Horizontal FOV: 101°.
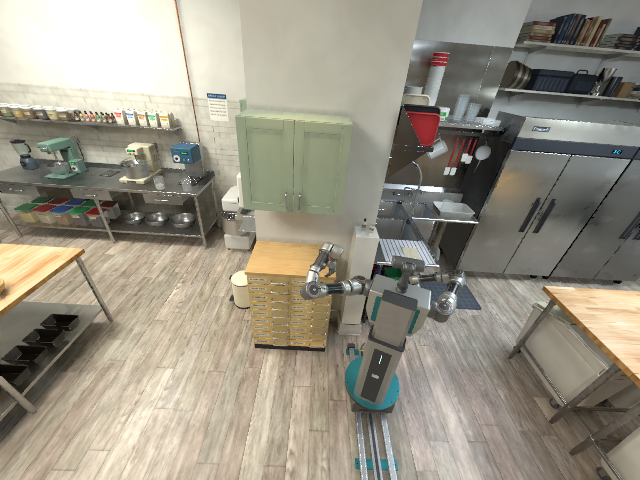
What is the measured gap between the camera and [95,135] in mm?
3608

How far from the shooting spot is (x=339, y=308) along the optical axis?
2.82m

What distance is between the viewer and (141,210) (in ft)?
13.87

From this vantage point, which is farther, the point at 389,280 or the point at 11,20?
the point at 11,20

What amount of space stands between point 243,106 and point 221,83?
964mm

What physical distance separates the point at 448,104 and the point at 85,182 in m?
4.55

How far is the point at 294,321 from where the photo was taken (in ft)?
7.52

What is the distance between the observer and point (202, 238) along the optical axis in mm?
3712

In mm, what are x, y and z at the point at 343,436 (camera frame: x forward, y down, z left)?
(1981, 1483, -177)

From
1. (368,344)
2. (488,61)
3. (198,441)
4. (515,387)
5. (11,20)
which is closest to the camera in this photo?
(368,344)

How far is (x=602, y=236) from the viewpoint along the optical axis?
326.2cm

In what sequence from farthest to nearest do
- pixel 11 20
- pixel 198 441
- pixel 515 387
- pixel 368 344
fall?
pixel 11 20
pixel 515 387
pixel 198 441
pixel 368 344

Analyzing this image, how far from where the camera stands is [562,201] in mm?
3013

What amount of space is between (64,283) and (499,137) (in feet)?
17.21

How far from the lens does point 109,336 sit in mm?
2542

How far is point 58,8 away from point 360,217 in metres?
4.05

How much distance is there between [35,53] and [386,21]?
4190 mm

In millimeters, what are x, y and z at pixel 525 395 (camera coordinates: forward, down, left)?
(2342, 1388, -1834)

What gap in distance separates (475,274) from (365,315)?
2.01 metres

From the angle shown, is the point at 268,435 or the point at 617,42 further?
the point at 617,42

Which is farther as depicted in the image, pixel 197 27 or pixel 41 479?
pixel 197 27

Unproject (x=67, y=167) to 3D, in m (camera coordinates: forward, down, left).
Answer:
(3.423, -0.946, 3.294)

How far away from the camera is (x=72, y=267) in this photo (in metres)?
3.31
